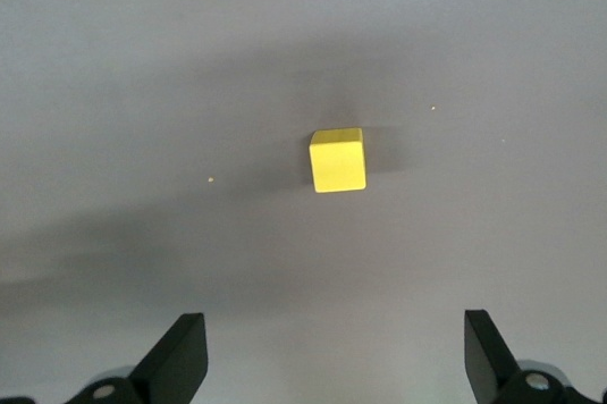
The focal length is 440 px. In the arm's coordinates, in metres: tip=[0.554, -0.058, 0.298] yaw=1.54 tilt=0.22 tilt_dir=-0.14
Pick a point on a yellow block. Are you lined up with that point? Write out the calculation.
Yellow block: pixel (335, 149)
Spot straight below the gripper: (358, 120)
Offset right in the image ≈ -0.021 m
Offset up in the image ≈ -0.016 m
Image right, in the arm's axes = (cos(yaw), sin(yaw)) = (cos(1.54), sin(1.54)) = (0.031, 1.000)
Image up, in the arm's axes = (-sin(yaw), cos(yaw)) = (-1.000, 0.031)
Move = offset right × image right + offset up × image up = -0.021 × (0.031, 1.000) + (-0.016) × (-1.000, 0.031) = (0.015, -0.021) m
New position = tip + move = (0.554, -0.058) + (0.015, -0.021) = (0.569, -0.079) m
Distance to move = √(0.015² + (-0.021)²) = 0.026 m
Lined up (within 0.02 m)? 0.026 ≥ 0.02, so no
